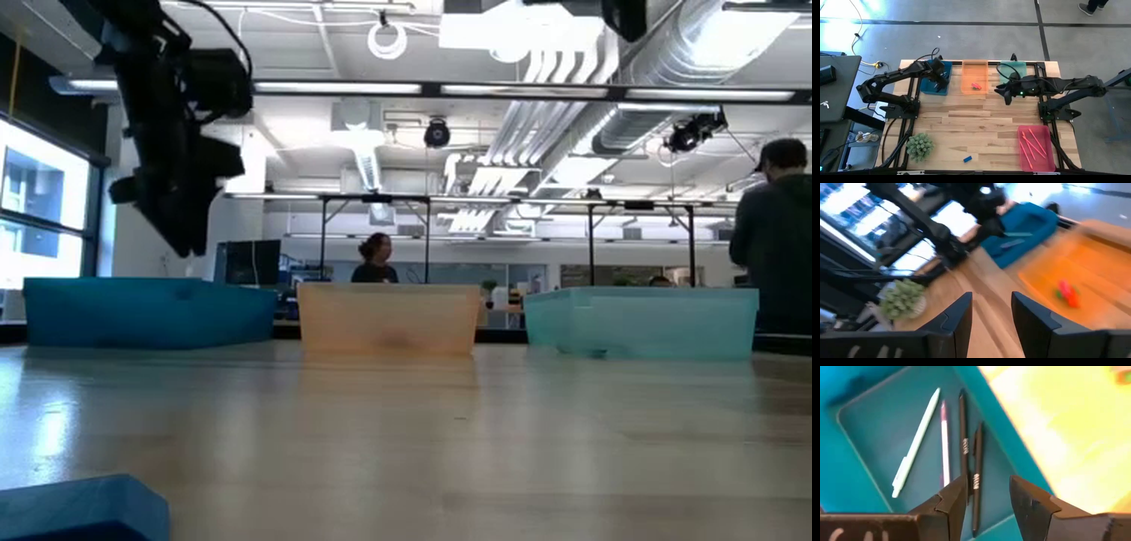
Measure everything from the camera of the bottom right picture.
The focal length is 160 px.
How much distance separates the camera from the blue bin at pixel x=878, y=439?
About 20.4 centimeters
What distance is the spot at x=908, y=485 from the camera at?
About 20.5 centimeters
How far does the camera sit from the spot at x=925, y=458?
About 20.4 centimeters
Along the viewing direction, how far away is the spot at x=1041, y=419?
About 20.3 centimeters
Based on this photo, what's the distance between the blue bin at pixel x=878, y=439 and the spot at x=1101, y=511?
About 30.6 centimeters
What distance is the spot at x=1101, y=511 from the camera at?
About 20.3 centimeters
